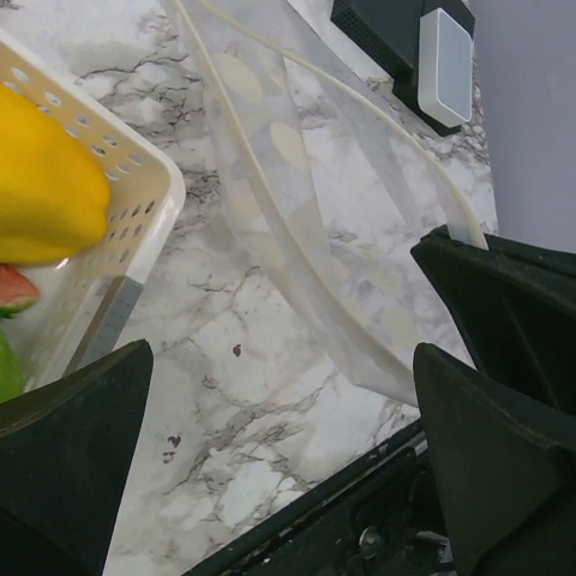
If the camera stays put, does the white basket at (x=91, y=291) need to go right or left to end up horizontally centred?
right

what's the camera-frame offset from the white basket at (x=91, y=291) to the yellow bell pepper at (x=9, y=191) (left/right, up/down, forward/back)? Report lengths in metres.
left by 0.015; up by 0.042; back by 0.045

